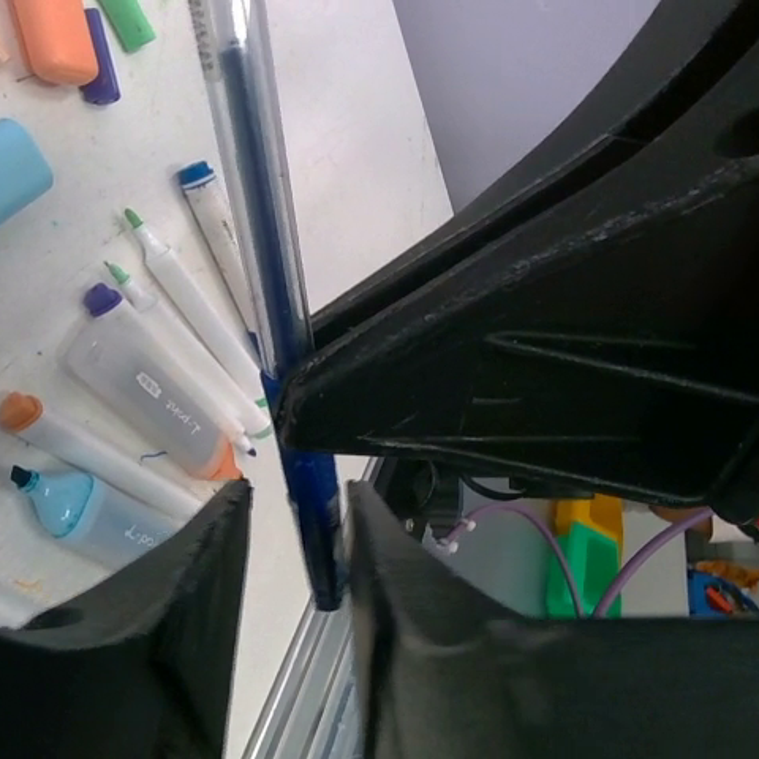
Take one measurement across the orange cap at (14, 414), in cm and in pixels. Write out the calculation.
True span ≈ 1.3 cm
Endpoints: (2, 427), (33, 396)
Span in the image = sqrt((33 - 2)^2 + (427 - 396)^2) = 44 px
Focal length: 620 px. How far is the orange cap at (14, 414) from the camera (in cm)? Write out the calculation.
Distance = focal length * true span / span in the image = 620 * 1.3 / 44 = 18.3 cm
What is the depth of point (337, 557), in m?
0.13
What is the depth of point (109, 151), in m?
0.24
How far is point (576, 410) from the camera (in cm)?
10.9
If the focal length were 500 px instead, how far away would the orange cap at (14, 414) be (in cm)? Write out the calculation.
Distance = focal length * true span / span in the image = 500 * 1.3 / 44 = 14.8 cm
